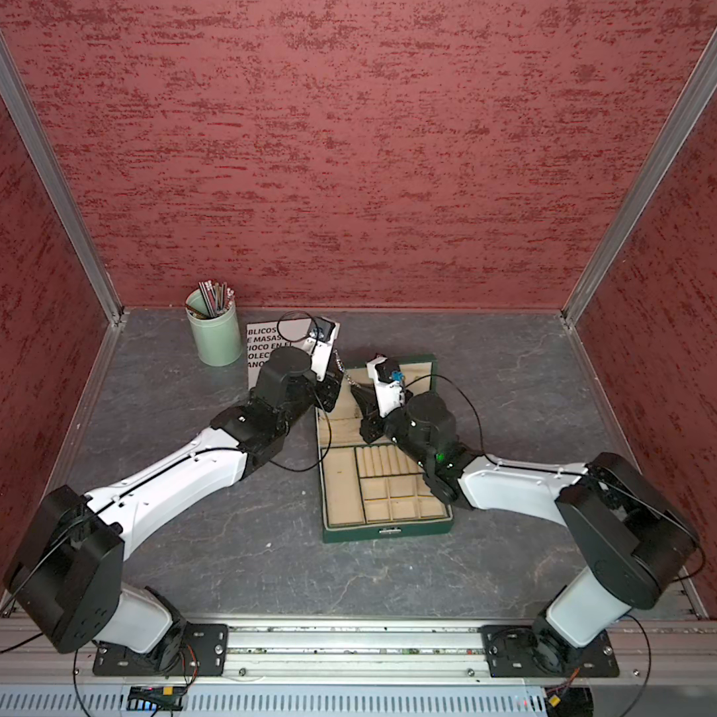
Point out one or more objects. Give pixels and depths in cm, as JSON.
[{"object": "coloured pencils bunch", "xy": [215, 298], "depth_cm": 106.3}]
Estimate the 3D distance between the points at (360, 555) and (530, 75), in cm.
89.3
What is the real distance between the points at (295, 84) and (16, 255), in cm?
59.2
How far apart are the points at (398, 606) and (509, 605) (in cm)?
18.8
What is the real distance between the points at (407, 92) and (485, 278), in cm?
51.3
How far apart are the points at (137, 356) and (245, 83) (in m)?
0.65
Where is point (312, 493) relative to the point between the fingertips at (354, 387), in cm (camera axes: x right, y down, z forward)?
-7.7, 20.8, 4.8
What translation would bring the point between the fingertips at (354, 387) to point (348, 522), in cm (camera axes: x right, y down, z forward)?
-1.2, 23.4, -4.2
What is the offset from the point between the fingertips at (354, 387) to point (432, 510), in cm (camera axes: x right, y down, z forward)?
13.7, 21.7, -2.5
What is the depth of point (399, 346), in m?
1.17
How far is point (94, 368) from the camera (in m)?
1.18
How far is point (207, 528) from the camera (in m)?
0.88
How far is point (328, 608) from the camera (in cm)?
79.7
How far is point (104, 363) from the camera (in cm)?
116.1
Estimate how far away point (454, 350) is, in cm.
116.1
